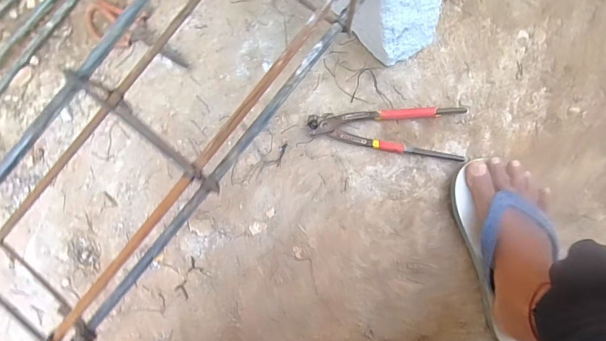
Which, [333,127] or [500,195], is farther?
[333,127]

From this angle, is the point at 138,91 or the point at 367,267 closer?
the point at 367,267

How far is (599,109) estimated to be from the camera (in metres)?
0.486

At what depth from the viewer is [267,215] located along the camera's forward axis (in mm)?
526

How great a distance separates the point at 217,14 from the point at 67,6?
0.251 meters

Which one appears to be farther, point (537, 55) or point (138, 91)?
point (138, 91)

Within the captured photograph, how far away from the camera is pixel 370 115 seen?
506 millimetres

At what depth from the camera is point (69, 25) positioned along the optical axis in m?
0.579

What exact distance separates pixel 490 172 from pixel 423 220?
0.347ft

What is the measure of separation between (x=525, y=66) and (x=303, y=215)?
0.379 metres

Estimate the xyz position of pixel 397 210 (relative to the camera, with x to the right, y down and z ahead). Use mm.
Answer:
(135, 56, 504)

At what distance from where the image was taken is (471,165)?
0.459 metres

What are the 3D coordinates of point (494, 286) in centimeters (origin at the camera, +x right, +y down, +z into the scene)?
(23.8, 14.4, 44.3)

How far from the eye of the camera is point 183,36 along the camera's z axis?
0.555 m

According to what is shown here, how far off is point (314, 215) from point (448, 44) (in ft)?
1.034

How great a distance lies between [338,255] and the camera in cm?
51.5

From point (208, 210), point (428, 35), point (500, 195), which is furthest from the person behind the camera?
point (208, 210)

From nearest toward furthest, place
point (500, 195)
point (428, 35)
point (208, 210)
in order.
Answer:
point (500, 195) < point (428, 35) < point (208, 210)

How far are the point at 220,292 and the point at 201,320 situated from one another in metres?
0.051

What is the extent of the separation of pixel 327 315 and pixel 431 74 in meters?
0.376

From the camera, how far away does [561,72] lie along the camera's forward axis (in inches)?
19.59

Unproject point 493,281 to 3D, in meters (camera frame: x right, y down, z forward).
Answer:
(0.237, 0.138, 0.443)

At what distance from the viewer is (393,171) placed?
1.667 feet
